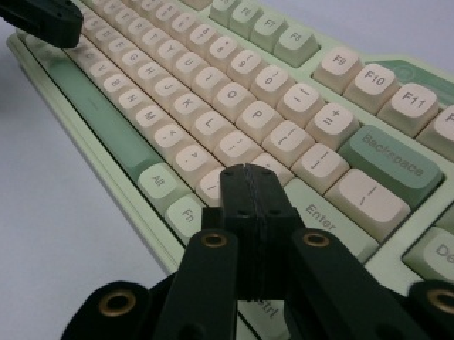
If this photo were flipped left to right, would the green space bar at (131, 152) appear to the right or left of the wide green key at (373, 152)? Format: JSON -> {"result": "right"}
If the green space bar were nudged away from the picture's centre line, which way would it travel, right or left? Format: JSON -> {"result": "left"}
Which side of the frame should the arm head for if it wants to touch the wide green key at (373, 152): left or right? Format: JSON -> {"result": "right"}
